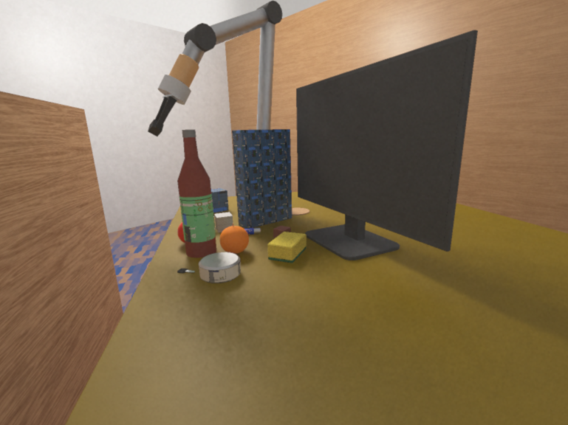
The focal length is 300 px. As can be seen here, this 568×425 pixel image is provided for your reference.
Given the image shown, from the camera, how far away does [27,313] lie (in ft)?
2.57

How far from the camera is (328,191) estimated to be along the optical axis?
848 millimetres

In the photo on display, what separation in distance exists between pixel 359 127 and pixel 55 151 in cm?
99.0

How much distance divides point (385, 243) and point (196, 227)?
0.47 m

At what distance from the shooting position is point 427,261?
2.169 feet

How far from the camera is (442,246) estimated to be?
53.6 cm

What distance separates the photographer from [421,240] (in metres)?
0.58

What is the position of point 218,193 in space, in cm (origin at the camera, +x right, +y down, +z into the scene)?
(-25.3, -7.3, 113.8)

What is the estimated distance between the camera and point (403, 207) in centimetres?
60.5

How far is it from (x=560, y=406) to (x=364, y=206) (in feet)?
1.54

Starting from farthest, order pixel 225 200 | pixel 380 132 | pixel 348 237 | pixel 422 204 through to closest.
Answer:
pixel 225 200
pixel 348 237
pixel 380 132
pixel 422 204

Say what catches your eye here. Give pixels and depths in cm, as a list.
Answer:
- monitor (387, 147): 62.3 cm
- bottle (196, 201): 68.3 cm
- box (262, 175): 92.6 cm
- sponge (286, 247): 66.6 cm

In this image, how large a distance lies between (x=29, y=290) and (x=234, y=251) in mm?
593

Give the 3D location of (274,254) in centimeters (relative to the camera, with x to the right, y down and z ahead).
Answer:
(-2.2, 9.8, 68.4)

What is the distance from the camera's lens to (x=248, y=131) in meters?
0.87

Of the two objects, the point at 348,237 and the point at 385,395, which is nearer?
the point at 385,395

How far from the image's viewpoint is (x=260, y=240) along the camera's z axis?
82.7 centimetres

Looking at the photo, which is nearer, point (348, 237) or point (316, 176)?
point (348, 237)
